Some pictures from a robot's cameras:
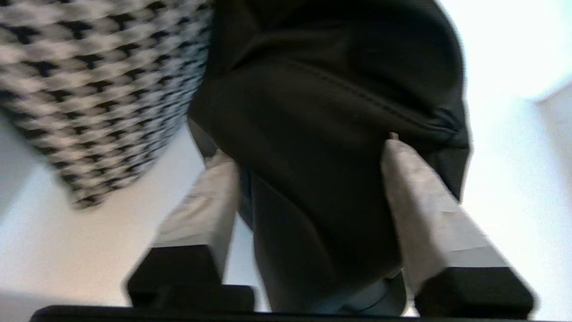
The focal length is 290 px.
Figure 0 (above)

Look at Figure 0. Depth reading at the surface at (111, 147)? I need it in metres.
0.231 m

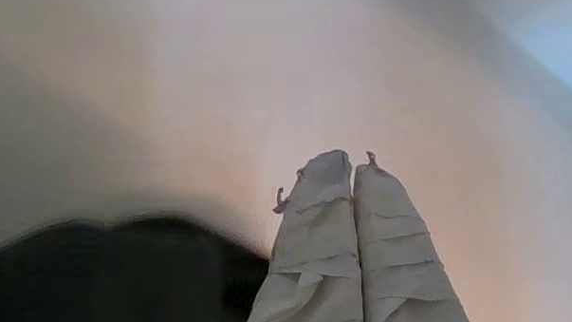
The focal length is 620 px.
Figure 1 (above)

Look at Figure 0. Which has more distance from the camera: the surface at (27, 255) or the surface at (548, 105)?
The surface at (548, 105)

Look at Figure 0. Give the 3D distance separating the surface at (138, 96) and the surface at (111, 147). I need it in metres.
0.052 m

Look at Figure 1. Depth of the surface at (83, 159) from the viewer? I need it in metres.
0.304 m

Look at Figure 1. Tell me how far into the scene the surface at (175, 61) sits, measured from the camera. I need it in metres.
0.359 m

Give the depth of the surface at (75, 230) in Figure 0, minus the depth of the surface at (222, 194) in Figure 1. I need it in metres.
-0.093 m

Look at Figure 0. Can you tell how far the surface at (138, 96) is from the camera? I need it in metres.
0.211 m

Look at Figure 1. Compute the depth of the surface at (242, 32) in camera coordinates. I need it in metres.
0.399 m

